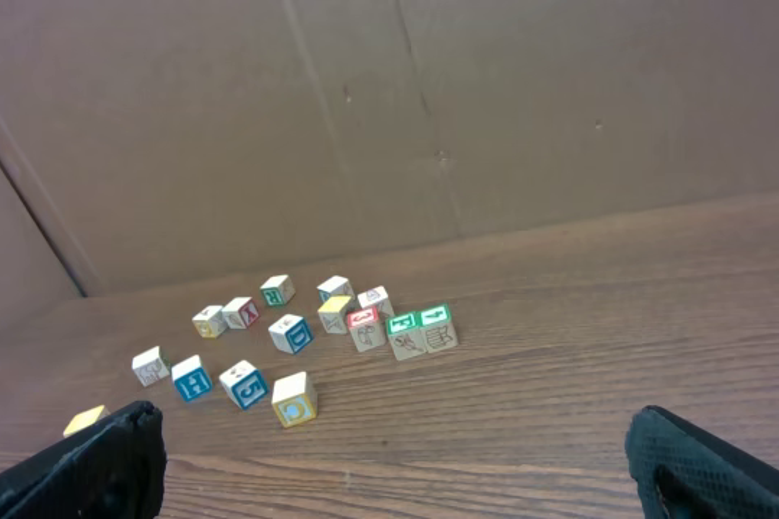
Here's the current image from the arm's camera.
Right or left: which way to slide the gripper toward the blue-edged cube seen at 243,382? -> I'd say left.
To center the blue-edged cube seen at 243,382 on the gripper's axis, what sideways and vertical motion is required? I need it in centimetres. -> Move 15.7 centimetres to the left and 21.9 centimetres down.
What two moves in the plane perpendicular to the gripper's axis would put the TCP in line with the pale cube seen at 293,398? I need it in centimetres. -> The in-plane displacement from the gripper axis to the pale cube seen at 293,398 amounts to 9.7 centimetres to the left and 19.9 centimetres down.
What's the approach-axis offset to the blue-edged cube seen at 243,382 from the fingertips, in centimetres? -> 27.9 centimetres or so.
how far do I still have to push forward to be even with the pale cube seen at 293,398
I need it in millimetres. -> I'd say 235 millimetres.
